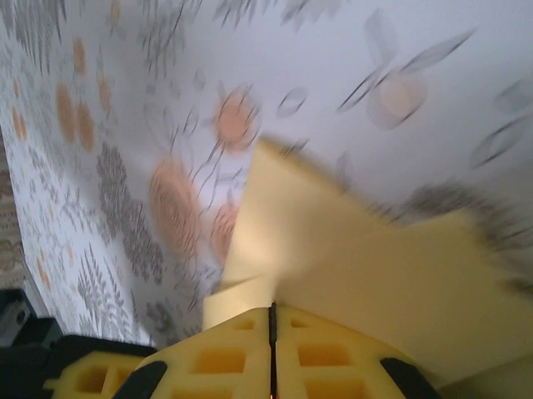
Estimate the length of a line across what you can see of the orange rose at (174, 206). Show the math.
Real size ~ 4.1 cm
Opposite edges: (163, 160), (188, 259)
Apparent size = sqrt((188 - 163)**2 + (259 - 160)**2) = 102 px
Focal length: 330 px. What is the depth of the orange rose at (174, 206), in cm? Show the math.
Distance from the camera = focal length * real size / apparent size = 330 * 4.1 / 102 = 13.3 cm
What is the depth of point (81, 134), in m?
0.20
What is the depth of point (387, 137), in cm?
6.3
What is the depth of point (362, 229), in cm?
6.9
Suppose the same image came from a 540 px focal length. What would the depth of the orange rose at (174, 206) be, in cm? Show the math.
Distance from the camera = focal length * real size / apparent size = 540 * 4.1 / 102 = 21.7 cm
